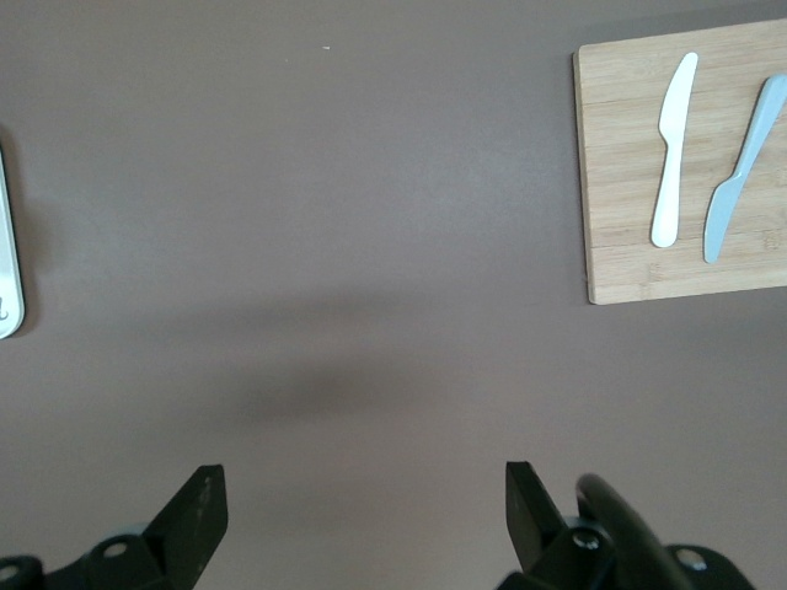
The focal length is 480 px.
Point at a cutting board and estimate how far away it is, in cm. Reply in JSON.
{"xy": [621, 76], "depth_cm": 42.5}
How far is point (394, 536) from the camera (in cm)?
50.1
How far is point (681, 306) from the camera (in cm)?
46.2
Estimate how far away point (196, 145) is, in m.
0.458
